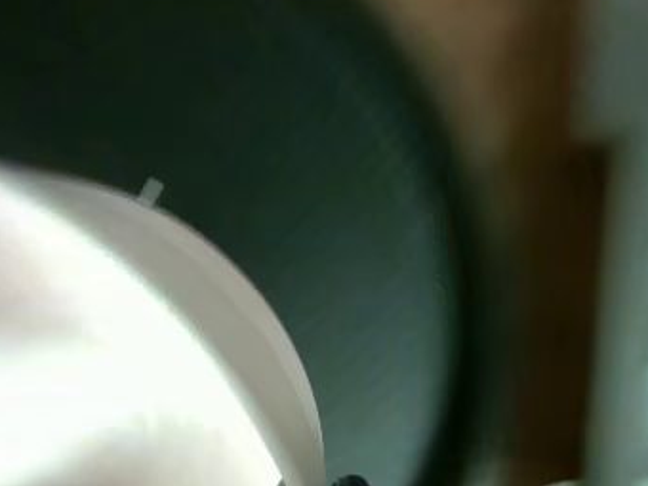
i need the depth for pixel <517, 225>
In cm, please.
25.7 cm

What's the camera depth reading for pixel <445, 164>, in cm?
24.9 cm

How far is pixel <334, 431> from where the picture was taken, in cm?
24.6 cm

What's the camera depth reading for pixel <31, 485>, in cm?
13.1 cm

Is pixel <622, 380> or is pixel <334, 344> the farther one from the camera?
pixel <334, 344>

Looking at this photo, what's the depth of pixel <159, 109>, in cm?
23.3 cm

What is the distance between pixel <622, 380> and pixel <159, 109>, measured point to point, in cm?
19.3 cm

